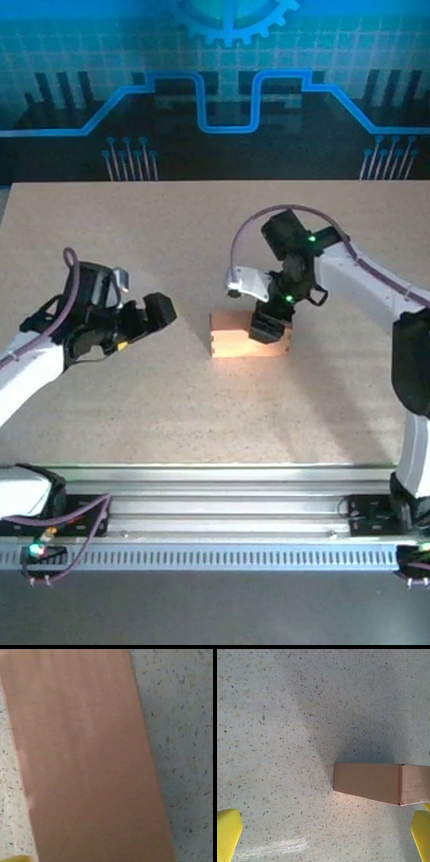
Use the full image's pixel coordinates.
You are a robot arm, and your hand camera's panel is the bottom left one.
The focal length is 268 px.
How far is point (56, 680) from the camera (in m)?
0.08
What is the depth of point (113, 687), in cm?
8.0
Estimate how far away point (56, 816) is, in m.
0.08
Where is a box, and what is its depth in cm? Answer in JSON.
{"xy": [90, 780], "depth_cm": 8.1}
